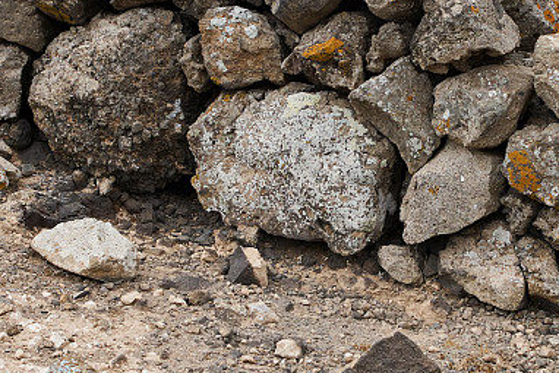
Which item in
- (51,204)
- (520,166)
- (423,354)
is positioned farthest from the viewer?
(51,204)

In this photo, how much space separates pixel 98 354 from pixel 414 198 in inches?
103

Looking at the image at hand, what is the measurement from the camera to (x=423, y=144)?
21.7 feet

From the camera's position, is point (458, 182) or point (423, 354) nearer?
point (423, 354)

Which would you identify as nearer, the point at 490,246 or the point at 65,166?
the point at 490,246

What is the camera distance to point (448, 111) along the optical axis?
21.0 ft

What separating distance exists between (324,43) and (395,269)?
200cm

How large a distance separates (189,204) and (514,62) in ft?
10.9

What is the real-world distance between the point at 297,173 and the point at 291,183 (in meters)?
0.10

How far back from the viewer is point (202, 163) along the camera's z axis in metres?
7.49

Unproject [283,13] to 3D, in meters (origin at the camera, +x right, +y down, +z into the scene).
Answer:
(0.03, -1.50, 7.04)

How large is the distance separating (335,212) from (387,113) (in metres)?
0.94

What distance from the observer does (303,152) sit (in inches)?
274

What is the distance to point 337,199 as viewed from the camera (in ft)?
22.3

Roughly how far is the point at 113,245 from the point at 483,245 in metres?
2.90

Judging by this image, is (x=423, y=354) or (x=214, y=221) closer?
(x=423, y=354)

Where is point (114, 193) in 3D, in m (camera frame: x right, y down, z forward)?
(-1.52, 0.06, 7.94)

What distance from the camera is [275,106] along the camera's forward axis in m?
7.18

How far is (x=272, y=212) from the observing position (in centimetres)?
710

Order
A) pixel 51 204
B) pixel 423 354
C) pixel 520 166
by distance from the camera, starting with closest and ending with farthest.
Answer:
1. pixel 423 354
2. pixel 520 166
3. pixel 51 204

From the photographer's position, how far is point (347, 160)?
6815 millimetres

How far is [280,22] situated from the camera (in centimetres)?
732

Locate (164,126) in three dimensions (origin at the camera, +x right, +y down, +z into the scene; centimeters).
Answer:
(-105, -56, 772)
